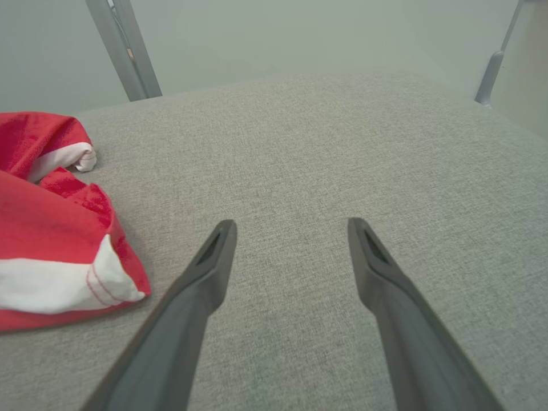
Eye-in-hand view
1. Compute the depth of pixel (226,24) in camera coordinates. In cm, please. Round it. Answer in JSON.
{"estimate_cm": 60}
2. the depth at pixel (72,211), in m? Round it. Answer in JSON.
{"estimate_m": 0.16}
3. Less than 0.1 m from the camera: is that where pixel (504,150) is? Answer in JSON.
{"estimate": false}
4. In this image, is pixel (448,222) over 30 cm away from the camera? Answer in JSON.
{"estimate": false}
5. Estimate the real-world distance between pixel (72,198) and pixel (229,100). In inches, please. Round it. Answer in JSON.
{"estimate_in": 8}
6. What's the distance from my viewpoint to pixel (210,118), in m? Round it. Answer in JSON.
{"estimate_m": 0.30}
